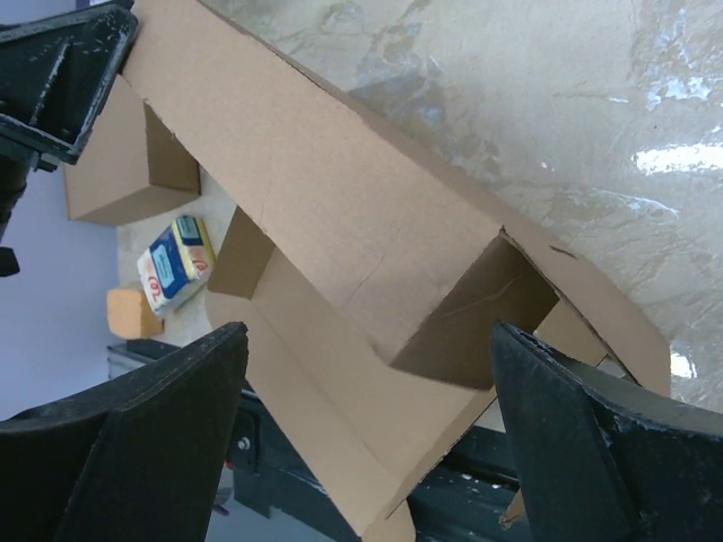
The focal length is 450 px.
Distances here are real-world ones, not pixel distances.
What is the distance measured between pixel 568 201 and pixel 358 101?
0.200 meters

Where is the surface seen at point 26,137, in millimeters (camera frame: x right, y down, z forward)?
(-182, -75, 233)

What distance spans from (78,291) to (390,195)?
711 millimetres

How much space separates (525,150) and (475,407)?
0.184m

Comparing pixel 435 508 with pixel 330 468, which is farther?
pixel 330 468

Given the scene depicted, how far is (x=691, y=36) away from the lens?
0.792 ft

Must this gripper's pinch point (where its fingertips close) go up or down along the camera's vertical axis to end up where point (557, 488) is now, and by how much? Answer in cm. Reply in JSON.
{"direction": "down", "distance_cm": 2.8}

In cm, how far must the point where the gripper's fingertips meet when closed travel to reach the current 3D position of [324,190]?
5.4

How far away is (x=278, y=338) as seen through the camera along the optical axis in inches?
18.62

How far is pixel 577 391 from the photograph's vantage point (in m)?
0.087

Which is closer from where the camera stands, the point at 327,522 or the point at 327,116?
the point at 327,116

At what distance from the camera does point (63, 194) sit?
663mm

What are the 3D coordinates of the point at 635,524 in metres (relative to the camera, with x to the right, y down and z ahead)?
(0.042, 0.039, 0.070)

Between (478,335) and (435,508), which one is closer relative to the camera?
(478,335)

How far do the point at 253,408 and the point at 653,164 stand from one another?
0.439 metres

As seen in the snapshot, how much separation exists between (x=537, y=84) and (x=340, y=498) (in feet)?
1.205

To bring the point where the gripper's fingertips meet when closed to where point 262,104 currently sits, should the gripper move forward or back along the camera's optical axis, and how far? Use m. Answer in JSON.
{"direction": "forward", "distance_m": 0.035}

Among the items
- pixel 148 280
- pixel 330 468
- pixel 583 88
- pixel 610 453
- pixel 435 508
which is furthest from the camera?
pixel 148 280

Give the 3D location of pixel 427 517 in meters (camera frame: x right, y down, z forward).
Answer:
(0.047, 0.197, 0.363)

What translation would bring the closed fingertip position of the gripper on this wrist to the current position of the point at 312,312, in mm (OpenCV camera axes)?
(-56, 16, 289)

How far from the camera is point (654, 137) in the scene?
0.835 ft

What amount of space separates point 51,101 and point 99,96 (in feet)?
0.080

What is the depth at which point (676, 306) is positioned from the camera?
25.4 cm

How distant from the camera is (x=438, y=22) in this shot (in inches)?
13.16

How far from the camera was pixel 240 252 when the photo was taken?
0.439 metres

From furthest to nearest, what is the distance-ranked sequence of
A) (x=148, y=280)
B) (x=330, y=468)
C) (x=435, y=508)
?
(x=148, y=280) > (x=330, y=468) > (x=435, y=508)

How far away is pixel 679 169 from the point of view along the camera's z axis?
0.815 feet
